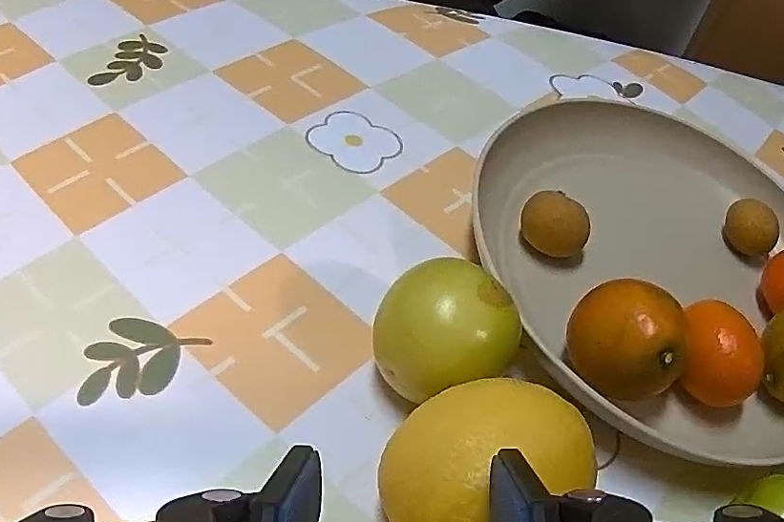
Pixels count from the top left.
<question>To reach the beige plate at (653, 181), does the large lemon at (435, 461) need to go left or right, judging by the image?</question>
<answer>Right</answer>
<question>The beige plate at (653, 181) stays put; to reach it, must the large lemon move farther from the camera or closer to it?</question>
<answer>Farther</answer>
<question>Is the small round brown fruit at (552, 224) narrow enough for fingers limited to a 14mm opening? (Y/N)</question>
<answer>N</answer>
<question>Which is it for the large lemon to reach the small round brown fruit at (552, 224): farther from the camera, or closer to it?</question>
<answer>Farther</answer>
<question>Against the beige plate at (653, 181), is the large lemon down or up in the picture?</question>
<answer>Down</answer>
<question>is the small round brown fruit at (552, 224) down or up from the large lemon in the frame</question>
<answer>Up</answer>
